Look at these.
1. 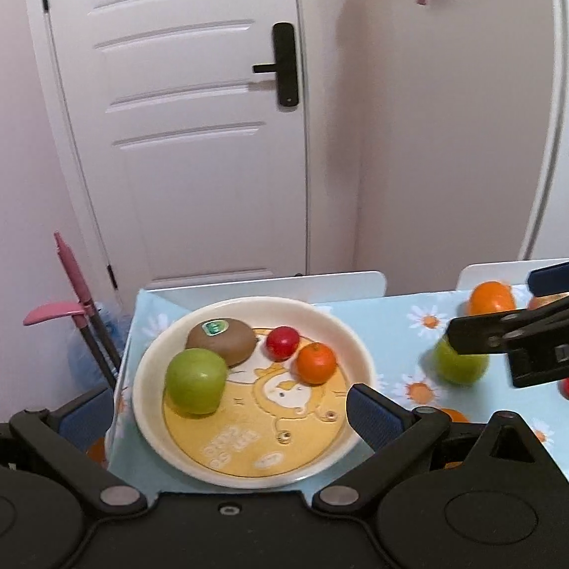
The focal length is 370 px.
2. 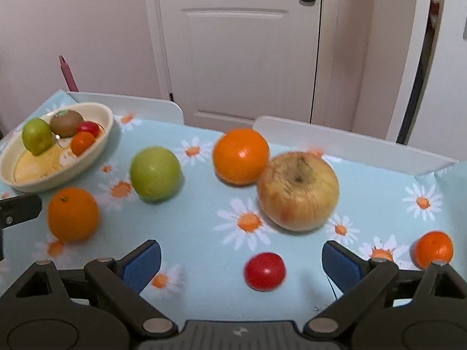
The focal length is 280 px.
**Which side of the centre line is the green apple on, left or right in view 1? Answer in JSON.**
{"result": "left"}

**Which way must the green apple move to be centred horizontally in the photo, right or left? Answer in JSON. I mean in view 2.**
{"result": "right"}

